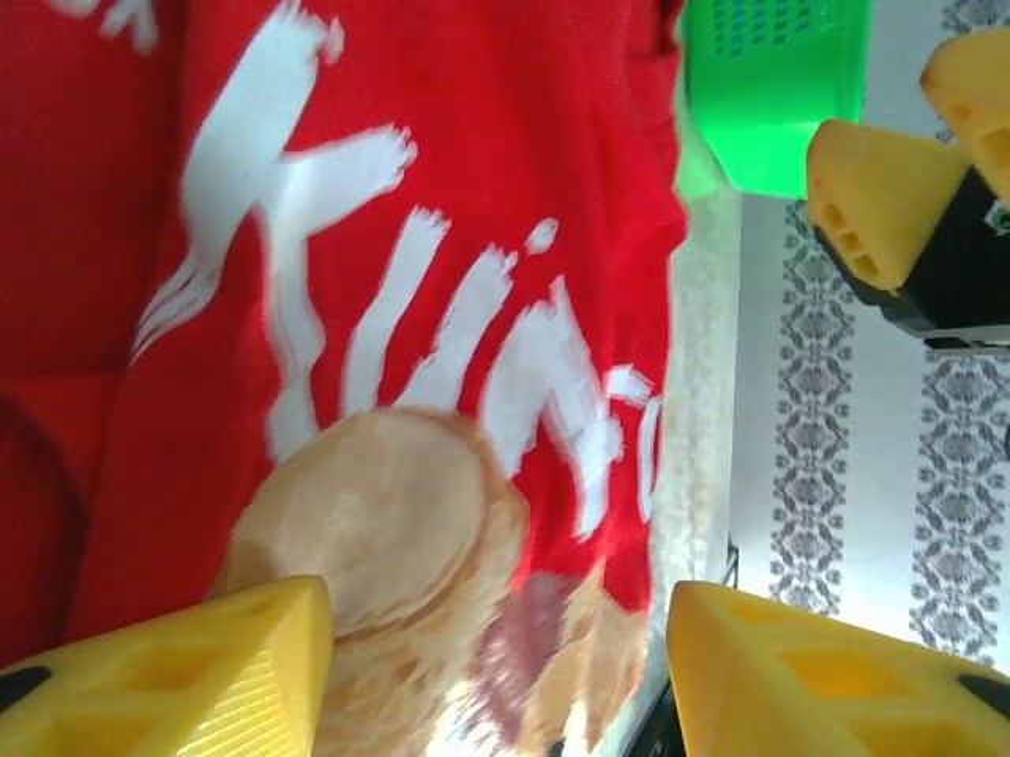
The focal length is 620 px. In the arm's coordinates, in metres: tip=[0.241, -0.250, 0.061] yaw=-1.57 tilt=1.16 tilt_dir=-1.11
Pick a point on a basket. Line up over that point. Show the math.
Basket: pixel (777, 67)
Going straight down, the gripper lands at: (373, 584)
Error right in the picture ≈ 0.305 m
Error up in the picture ≈ 0.206 m
Picture right, in the arm's axes = (cos(yaw), sin(yaw)) = (cos(-1.57), sin(-1.57)) = (0.001, -1.000)
Picture up, in the arm's axes = (-sin(yaw), cos(yaw)) = (1.000, 0.001)
Move = error right × picture right + error up × picture up = 0.305 × (0.001, -1.000) + 0.206 × (1.000, 0.001) = (0.206, -0.305) m
New position = tip + move = (0.241, -0.250) + (0.206, -0.305) = (0.447, -0.555) m
Length of the move = √(0.206² + (-0.305)²) = 0.368 m
Lined up to begin with (within 0.02 m)? 0.368 ≥ 0.02, so no
